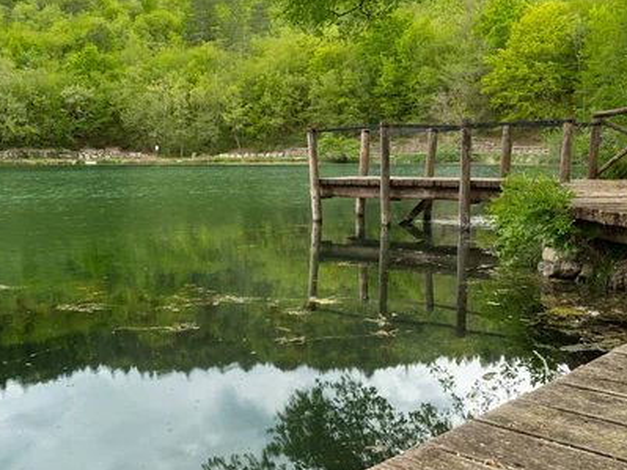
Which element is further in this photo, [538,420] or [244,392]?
[244,392]

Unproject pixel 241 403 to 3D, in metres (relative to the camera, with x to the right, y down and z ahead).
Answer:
(-0.59, 1.38, 5.54)

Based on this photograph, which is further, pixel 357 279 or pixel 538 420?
pixel 357 279

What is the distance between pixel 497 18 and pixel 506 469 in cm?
7577

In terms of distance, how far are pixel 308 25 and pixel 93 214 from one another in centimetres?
1124

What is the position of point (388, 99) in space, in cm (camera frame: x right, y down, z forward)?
(867, -1560, 8047)

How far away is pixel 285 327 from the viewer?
25.1 feet

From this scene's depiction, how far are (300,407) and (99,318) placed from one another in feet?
12.0

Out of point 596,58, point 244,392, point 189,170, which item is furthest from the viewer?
point 189,170

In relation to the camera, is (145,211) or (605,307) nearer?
(605,307)

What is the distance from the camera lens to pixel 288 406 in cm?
545

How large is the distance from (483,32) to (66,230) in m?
64.3

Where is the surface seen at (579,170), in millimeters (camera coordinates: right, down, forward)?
(11966, -2888, 31689)

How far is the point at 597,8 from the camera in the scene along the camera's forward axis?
5846cm

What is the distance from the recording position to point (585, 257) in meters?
9.38

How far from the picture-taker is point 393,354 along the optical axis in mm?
6681

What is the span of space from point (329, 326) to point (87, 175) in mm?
42566

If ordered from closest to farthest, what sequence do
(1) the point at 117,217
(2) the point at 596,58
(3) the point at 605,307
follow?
(3) the point at 605,307 → (1) the point at 117,217 → (2) the point at 596,58

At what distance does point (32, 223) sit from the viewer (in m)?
18.5

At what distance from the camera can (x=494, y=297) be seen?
894cm

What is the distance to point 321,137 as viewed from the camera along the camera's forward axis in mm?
72434

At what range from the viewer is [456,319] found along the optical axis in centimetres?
805

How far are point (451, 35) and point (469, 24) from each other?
11.0ft
